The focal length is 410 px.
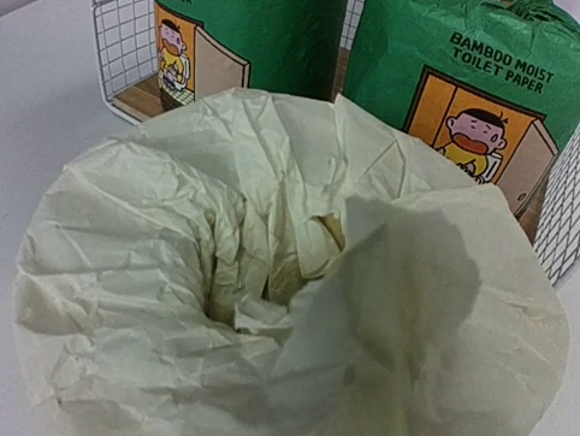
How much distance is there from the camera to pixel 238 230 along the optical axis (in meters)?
0.088

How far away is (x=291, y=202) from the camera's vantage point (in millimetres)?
91

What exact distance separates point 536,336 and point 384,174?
0.156 ft

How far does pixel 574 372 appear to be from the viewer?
0.581ft

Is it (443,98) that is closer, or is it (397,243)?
(397,243)

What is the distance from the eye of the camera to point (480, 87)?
0.139m

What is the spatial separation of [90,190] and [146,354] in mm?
40

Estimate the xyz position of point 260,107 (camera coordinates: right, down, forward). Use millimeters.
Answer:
(-7, -28, 103)

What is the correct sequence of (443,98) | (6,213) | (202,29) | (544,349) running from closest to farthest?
1. (544,349)
2. (443,98)
3. (202,29)
4. (6,213)

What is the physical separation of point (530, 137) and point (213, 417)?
158 mm

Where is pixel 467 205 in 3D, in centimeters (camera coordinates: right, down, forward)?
(3.8, -0.3, 8.4)

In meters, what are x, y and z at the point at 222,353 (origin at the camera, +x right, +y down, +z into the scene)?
(-0.011, 0.022, 0.063)

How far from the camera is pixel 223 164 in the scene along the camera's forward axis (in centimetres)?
9.2

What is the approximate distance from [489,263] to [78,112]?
0.297m

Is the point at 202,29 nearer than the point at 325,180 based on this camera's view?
No

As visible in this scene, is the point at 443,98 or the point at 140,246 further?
the point at 443,98

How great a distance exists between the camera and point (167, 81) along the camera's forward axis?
23.0cm

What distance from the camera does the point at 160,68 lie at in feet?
0.752

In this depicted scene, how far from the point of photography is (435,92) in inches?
5.88

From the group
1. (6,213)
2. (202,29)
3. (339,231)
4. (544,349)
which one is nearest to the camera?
(544,349)

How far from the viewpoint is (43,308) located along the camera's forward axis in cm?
6.4

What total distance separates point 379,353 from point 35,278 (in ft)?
0.210
